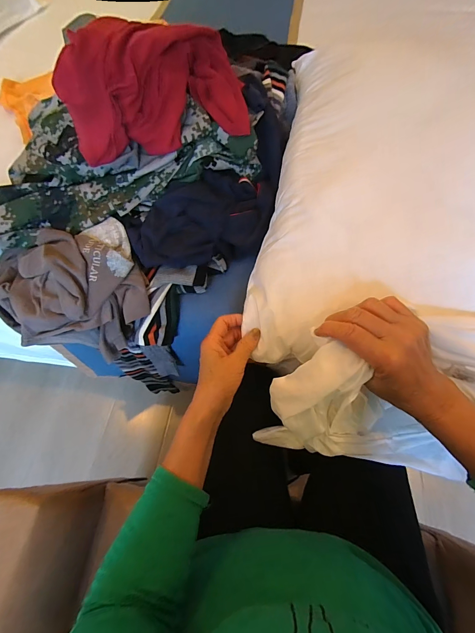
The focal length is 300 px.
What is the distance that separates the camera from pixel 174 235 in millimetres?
481

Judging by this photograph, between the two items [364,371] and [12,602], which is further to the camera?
[12,602]

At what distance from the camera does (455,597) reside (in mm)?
417

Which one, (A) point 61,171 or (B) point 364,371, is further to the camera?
(A) point 61,171

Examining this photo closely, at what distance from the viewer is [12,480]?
95.4 centimetres

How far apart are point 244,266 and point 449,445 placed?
366 mm

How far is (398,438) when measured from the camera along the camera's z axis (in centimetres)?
44.0

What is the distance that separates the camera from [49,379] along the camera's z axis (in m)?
1.051

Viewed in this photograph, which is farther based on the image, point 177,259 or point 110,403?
point 110,403

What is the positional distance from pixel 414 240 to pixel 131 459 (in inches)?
39.21

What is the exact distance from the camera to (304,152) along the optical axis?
1.519 ft

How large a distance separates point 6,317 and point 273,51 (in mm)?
797

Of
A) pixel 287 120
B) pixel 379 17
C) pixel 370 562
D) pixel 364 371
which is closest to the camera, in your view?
pixel 364 371

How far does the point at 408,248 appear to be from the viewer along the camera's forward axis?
1.113 feet

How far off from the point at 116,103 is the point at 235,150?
0.612 feet

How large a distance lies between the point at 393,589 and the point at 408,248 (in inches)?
15.85

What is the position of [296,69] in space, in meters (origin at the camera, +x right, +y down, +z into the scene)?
(0.128, -0.538, 0.646)

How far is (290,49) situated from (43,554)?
1037mm

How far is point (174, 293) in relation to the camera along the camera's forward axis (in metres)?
0.513

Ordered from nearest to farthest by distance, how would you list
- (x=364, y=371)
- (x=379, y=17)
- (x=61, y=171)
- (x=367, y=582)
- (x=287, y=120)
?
1. (x=364, y=371)
2. (x=367, y=582)
3. (x=61, y=171)
4. (x=287, y=120)
5. (x=379, y=17)

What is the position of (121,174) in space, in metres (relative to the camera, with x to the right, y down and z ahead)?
(-0.190, -0.234, 0.486)

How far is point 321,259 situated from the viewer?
1.227 ft

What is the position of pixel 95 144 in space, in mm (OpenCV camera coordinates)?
(-216, -263, 452)
